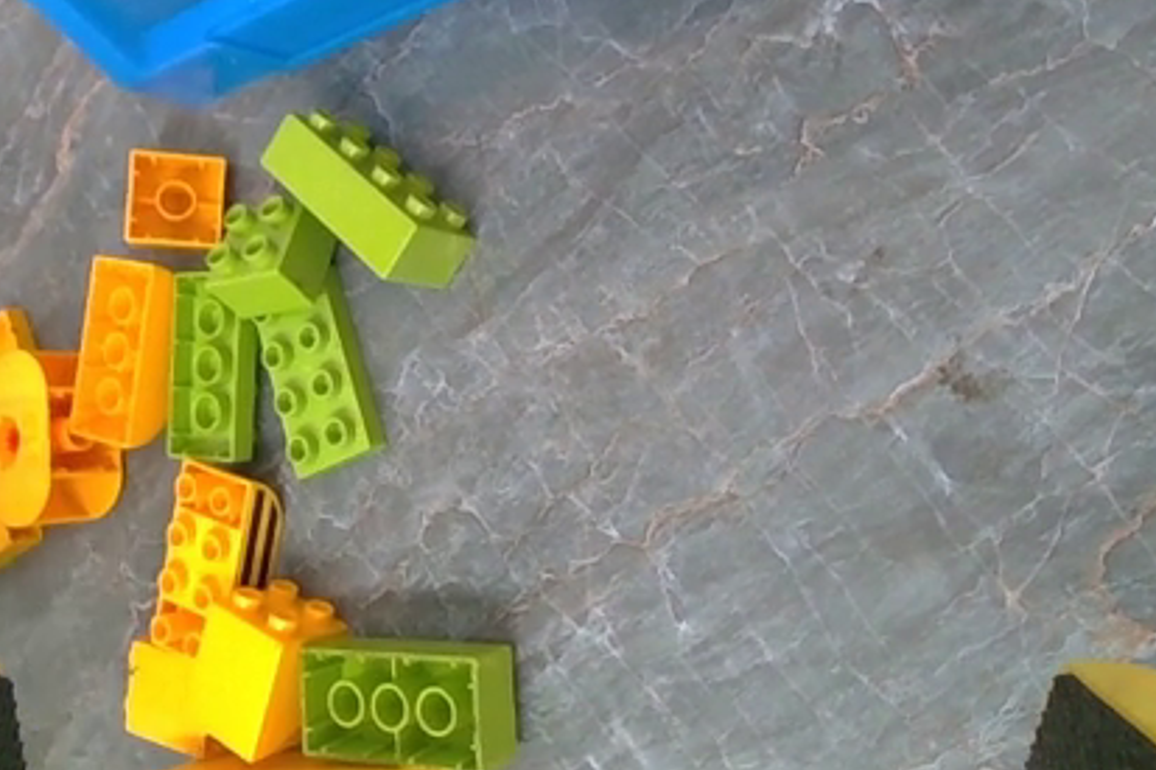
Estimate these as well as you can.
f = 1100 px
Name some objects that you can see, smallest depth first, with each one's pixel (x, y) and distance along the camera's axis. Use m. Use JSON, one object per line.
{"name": "green toy brick", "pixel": [362, 191], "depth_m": 0.319}
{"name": "yellow toy brick", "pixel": [244, 684], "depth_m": 0.327}
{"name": "green toy brick", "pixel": [272, 256], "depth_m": 0.338}
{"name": "green toy brick", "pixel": [326, 410], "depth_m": 0.349}
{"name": "yellow toy brick", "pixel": [225, 527], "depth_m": 0.352}
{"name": "yellow toy brick", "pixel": [158, 693], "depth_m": 0.368}
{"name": "green toy brick", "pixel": [214, 371], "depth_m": 0.380}
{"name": "yellow toy brick", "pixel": [124, 354], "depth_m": 0.381}
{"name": "orange toy brick", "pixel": [174, 200], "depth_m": 0.385}

